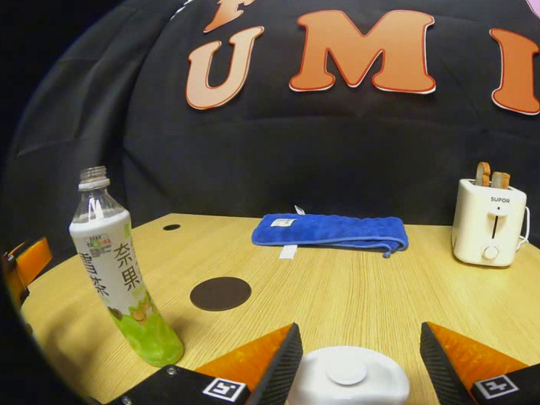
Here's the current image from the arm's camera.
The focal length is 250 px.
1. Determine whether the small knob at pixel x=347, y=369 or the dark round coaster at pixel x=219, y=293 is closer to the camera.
small knob
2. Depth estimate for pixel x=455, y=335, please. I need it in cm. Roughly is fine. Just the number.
9
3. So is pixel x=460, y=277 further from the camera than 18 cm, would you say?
Yes.
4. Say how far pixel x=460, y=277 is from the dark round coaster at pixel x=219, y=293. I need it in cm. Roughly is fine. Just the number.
40
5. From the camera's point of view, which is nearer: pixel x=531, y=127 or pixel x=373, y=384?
pixel x=373, y=384
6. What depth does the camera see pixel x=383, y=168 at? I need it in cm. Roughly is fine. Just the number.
59
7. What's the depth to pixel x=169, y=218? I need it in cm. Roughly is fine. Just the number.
87
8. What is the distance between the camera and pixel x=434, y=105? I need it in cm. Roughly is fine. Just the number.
48
